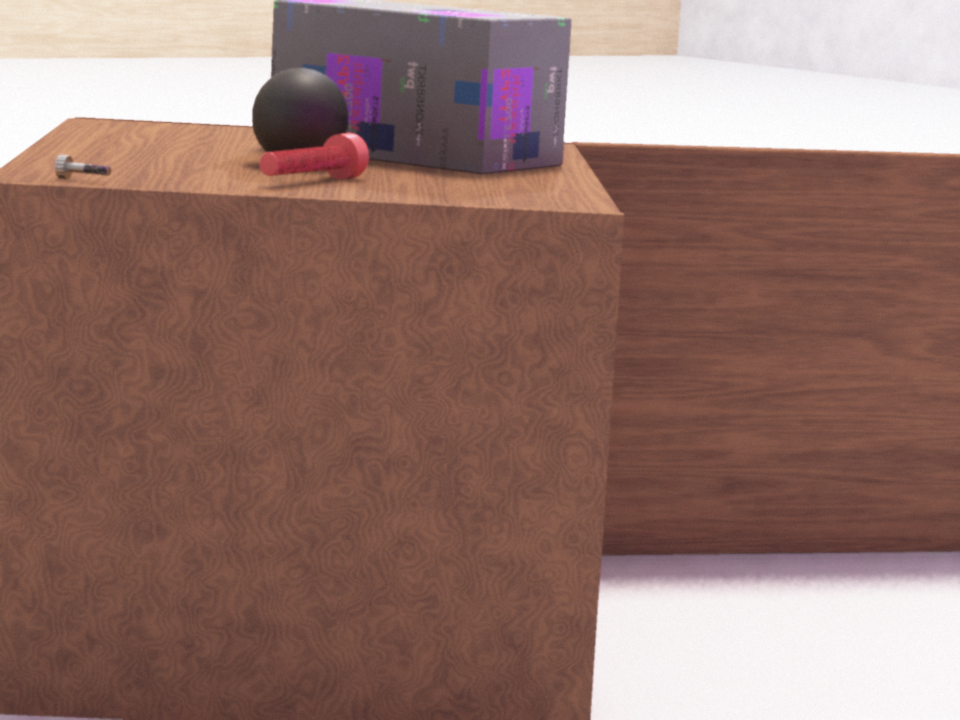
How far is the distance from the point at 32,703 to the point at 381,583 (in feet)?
0.496

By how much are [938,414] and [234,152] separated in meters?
0.431

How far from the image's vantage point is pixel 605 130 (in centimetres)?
374.6

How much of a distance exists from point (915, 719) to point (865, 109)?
11.075 feet

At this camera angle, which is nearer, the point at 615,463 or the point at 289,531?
the point at 289,531

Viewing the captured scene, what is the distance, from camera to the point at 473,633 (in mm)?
1048

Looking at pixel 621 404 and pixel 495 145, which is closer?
pixel 495 145

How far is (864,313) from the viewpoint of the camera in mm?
1353

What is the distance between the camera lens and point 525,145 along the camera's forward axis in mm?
1160

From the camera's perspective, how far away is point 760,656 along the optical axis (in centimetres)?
118.7

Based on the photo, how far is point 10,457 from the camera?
3.373 feet

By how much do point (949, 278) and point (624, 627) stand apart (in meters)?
0.284

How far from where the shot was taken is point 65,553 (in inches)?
40.80

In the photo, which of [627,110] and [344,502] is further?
[627,110]

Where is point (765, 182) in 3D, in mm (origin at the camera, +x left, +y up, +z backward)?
(-148, 92, -1325)

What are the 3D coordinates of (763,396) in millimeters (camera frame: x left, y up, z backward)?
(-149, -19, -1348)

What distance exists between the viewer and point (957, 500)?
138.7 cm
